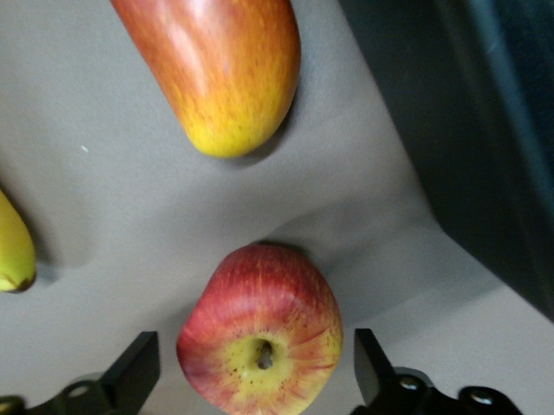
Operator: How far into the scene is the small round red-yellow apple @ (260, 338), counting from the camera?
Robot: 129 millimeters
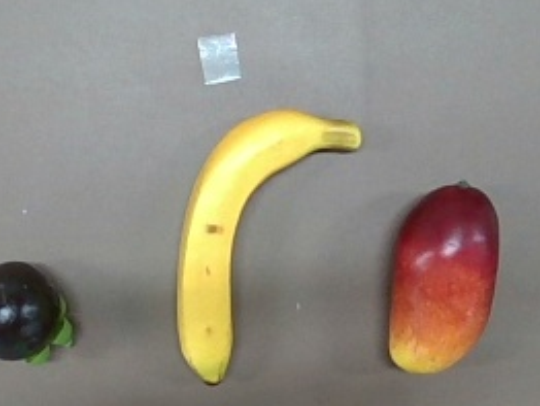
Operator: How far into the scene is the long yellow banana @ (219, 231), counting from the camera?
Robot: 496 millimeters
